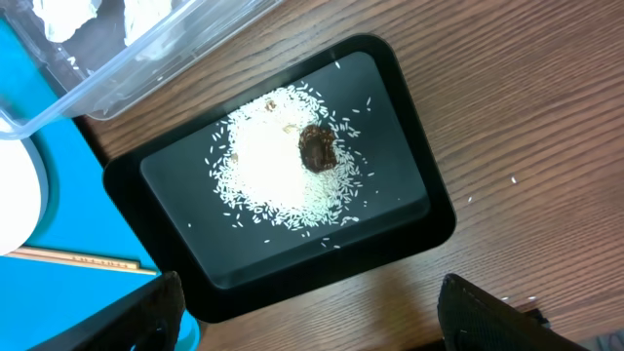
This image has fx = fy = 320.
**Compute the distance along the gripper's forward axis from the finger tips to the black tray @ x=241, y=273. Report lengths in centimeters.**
Around 19.7cm forward.

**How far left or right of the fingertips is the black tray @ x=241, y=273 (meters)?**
Estimate: 0.076m left.

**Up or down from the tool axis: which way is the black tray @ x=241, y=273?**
Shift down.

